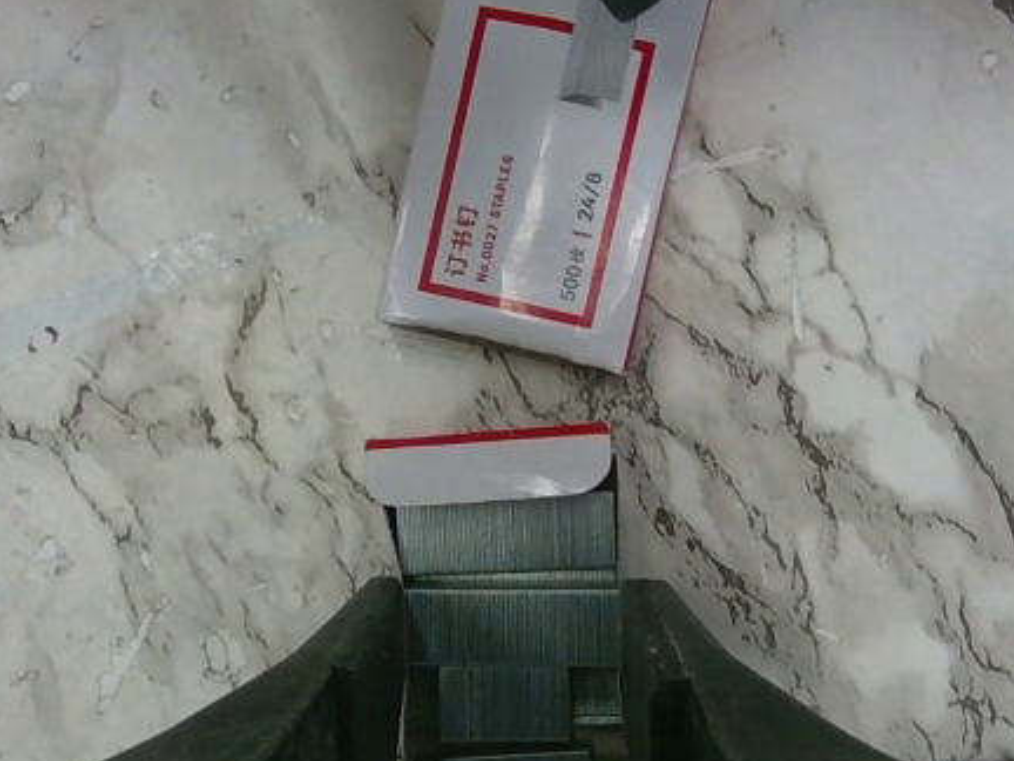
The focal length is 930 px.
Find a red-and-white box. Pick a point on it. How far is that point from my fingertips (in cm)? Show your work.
Where the fingertips would meet: pixel (516, 594), depth ≈ 14.9 cm
Red-and-white box: pixel (536, 182), depth ≈ 13.6 cm
Ahead = object depth - fingertip depth = 13.6 - 14.9 = -1.3 cm
Right of the fingertips ≈ 0.4 cm
Down from the fingertips ≈ -6.2 cm
Distance = √(ahead² + right² + down²) = √((-1.3)² + 0.4² + (-6.2)²) = 6.3 cm
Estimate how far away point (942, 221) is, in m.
0.145
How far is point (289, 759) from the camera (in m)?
0.081
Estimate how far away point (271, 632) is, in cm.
15.5
